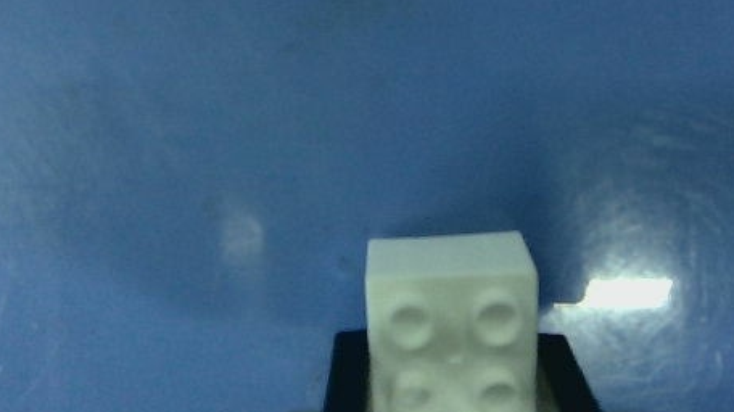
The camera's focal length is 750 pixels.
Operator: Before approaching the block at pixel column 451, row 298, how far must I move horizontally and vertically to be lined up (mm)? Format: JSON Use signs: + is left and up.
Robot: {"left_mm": 2, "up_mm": 22}
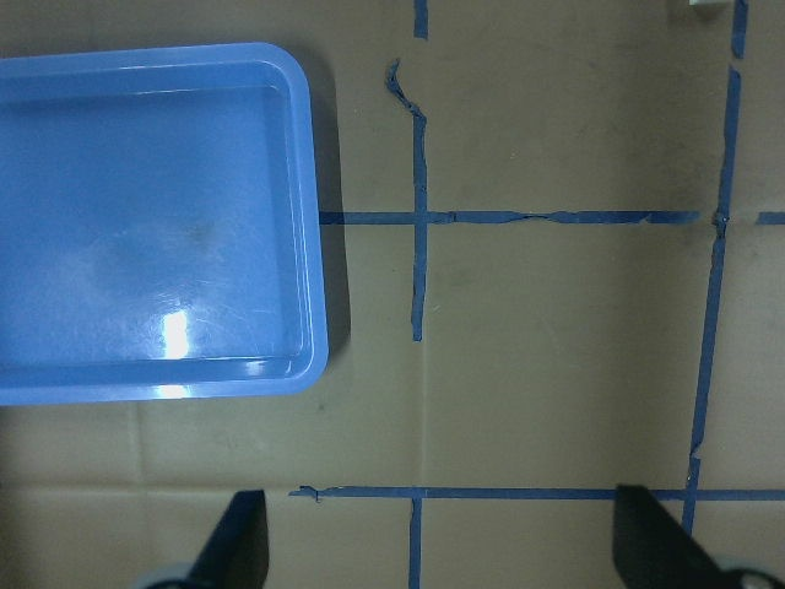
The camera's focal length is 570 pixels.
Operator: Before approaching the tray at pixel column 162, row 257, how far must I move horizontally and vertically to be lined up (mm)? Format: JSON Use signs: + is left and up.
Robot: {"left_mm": 203, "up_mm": 54}
